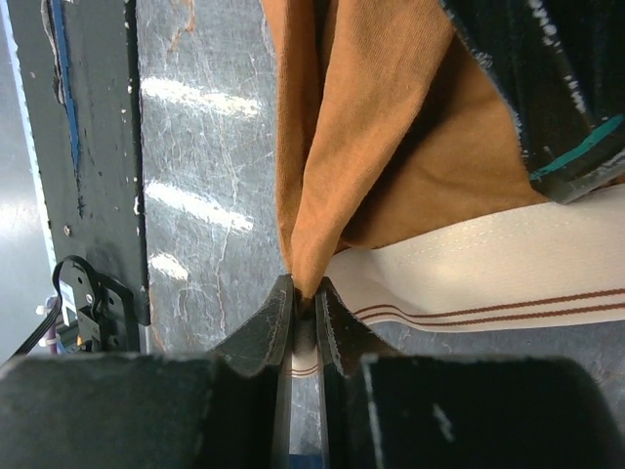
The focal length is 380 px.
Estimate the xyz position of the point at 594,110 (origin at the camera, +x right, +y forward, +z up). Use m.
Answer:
(0.051, 0.068, 0.022)

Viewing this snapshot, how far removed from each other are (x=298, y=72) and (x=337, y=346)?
10.0 cm

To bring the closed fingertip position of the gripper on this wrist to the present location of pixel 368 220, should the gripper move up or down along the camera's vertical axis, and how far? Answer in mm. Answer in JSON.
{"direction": "up", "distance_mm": 26}

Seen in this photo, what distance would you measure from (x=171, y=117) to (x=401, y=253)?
0.14 m

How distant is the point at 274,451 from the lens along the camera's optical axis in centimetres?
6.7

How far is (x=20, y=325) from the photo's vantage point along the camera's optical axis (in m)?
0.43

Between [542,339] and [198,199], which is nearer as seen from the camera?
[542,339]

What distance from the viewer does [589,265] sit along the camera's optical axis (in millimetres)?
108

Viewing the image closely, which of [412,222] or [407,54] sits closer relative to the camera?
[407,54]

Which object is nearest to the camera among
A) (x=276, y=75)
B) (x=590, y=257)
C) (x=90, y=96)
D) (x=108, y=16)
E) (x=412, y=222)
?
(x=590, y=257)

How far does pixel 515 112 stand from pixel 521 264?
0.175 feet

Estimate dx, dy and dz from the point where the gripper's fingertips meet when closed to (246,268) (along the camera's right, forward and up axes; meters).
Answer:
(-0.033, 0.061, 0.003)

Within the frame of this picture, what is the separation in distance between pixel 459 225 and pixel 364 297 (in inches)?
1.90

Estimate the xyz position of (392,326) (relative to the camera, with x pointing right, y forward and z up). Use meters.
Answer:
(0.037, 0.172, -0.041)

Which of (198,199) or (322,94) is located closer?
(322,94)

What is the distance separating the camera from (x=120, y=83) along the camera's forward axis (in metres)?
0.22

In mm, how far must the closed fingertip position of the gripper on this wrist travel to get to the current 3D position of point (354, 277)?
20

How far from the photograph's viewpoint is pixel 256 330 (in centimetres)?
9.3

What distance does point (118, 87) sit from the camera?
0.715ft

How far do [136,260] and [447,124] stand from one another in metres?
0.23

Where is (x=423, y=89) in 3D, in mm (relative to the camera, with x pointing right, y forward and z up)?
(33, 111, 42)

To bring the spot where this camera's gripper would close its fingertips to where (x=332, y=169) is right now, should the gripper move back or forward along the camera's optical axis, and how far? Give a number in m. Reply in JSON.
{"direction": "back", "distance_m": 0.027}

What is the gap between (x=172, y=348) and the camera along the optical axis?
0.28 meters

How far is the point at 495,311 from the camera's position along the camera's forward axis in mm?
126

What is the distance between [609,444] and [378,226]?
11.2 cm

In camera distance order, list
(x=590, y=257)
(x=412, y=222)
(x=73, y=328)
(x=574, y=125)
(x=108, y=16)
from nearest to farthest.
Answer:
(x=574, y=125), (x=590, y=257), (x=412, y=222), (x=108, y=16), (x=73, y=328)

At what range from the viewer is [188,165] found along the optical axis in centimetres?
20.9
